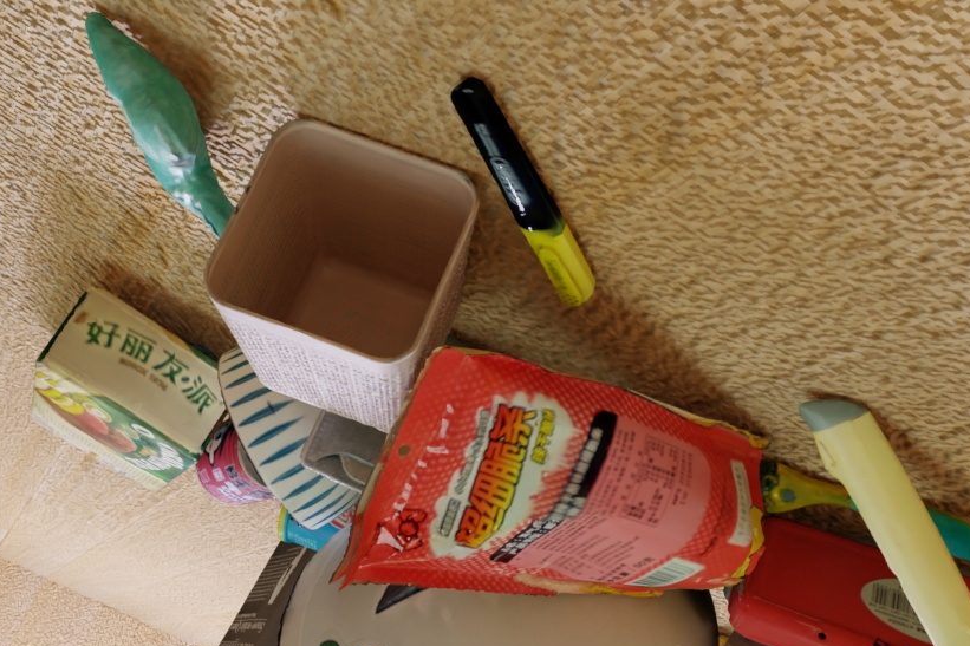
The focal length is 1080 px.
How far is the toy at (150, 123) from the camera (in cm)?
45.9
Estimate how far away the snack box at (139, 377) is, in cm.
76.1
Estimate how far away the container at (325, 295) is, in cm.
47.6
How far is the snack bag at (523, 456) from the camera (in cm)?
50.0
